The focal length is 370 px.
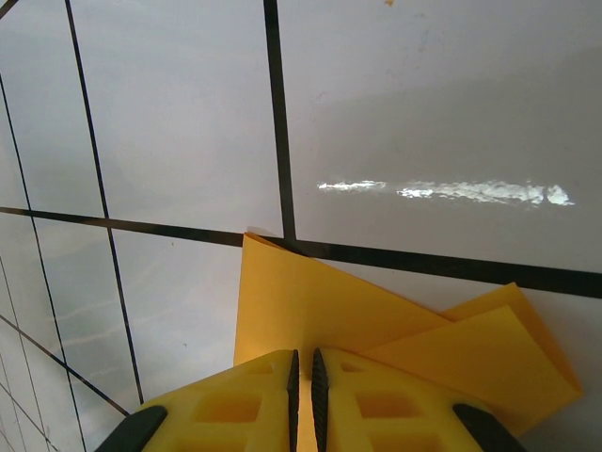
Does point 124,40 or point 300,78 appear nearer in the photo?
point 300,78

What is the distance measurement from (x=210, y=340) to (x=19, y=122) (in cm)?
16.8

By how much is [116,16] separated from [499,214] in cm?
12.7

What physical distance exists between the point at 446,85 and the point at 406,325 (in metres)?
0.045

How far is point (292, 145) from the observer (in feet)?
0.278

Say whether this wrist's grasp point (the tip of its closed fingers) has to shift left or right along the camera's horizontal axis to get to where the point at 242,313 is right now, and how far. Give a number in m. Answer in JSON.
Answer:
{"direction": "left", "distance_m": 0.019}

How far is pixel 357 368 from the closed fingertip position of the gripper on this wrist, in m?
0.019

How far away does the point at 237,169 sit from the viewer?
9.8cm

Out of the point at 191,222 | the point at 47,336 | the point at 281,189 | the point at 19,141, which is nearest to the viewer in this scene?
the point at 281,189

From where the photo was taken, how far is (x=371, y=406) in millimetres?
71

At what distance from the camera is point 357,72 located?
71 millimetres

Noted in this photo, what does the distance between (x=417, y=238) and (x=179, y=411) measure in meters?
0.052

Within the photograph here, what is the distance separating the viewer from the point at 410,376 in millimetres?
73

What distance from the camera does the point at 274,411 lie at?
6.2 cm

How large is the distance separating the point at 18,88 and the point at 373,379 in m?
0.218

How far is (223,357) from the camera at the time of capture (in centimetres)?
12.1

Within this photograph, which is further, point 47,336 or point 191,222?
point 47,336

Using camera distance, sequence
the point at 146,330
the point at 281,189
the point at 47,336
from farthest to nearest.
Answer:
the point at 47,336 > the point at 146,330 > the point at 281,189

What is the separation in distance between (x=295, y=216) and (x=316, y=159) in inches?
0.58

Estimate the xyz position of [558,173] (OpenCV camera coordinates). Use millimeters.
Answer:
(38, -8, 55)

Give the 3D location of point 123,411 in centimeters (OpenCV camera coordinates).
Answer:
(-9.1, 9.3, 18.9)

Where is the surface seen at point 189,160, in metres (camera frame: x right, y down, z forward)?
(-0.033, -0.021, 0.110)

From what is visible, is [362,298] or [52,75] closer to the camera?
[362,298]

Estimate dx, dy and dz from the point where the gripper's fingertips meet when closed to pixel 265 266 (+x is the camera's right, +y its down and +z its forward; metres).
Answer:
(-0.011, -0.025, 0.004)

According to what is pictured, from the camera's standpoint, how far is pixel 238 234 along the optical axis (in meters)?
0.103

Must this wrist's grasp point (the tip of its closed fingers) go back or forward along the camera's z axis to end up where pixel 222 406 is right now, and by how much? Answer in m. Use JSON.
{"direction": "back", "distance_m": 0.022}

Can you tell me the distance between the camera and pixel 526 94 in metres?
0.055
